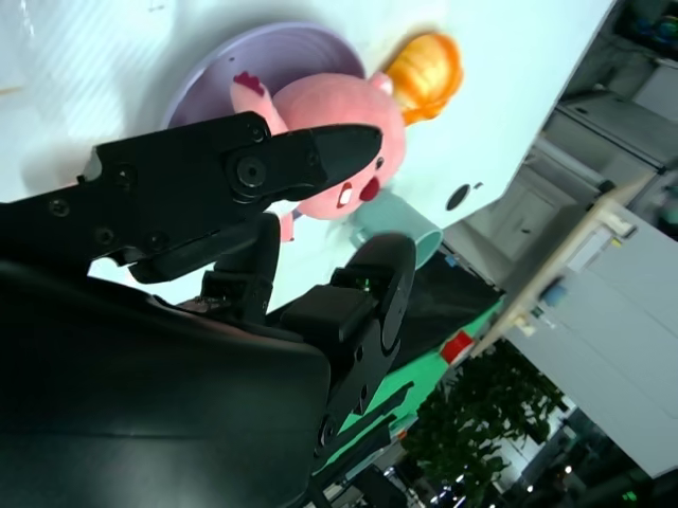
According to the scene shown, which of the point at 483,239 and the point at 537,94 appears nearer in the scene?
the point at 537,94

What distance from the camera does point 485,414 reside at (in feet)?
14.160

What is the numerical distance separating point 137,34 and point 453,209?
2.027ft

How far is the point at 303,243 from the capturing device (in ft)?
1.666

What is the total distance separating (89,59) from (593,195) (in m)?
2.262

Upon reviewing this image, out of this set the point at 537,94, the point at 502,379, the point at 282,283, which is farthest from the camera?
the point at 502,379

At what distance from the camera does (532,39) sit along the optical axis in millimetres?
533

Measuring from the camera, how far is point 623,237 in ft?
6.565

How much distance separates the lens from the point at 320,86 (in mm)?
282

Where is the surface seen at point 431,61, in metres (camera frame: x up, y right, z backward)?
(0.179, 0.082, -0.380)

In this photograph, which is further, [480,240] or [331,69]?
[480,240]

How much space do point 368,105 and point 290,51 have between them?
71mm

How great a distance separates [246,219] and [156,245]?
19 millimetres

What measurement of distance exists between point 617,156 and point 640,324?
87.1 centimetres

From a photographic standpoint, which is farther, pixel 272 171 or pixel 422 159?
pixel 422 159

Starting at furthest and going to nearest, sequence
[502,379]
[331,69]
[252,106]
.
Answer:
[502,379]
[331,69]
[252,106]

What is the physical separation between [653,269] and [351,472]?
5.499 ft

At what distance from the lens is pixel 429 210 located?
69.2cm

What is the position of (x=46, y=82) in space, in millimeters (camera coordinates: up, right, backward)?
(96, -162, -226)

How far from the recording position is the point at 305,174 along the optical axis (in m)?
0.097

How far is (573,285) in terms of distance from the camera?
2234 millimetres

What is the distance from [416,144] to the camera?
1.716 ft

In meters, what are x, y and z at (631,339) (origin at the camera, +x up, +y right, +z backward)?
(-0.417, 1.465, -2.087)
